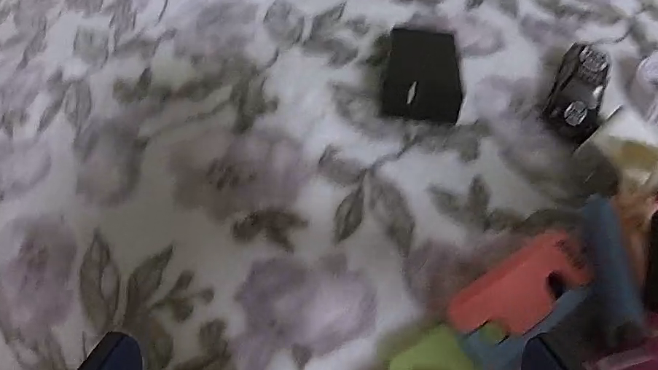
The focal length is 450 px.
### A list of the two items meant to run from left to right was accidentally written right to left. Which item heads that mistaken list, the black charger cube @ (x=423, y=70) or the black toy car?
the black toy car

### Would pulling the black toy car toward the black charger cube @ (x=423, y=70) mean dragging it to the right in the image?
no

